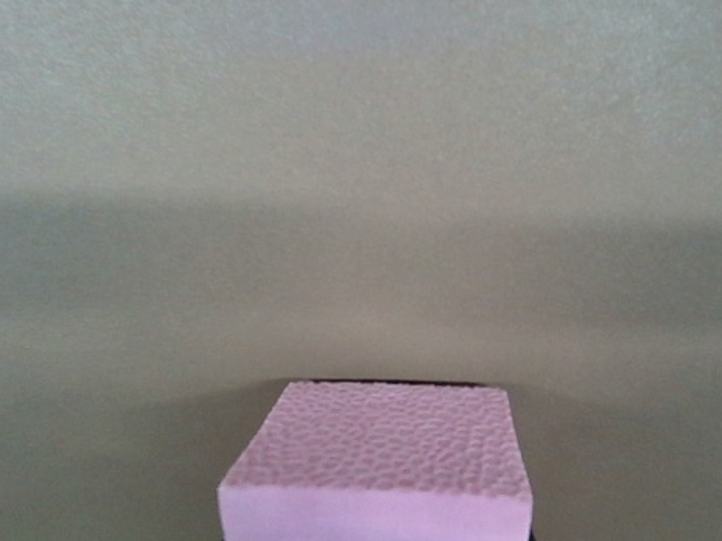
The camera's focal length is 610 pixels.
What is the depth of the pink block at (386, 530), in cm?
11.8
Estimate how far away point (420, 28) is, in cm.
14.8
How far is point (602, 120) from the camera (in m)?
0.15
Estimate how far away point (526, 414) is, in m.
0.18
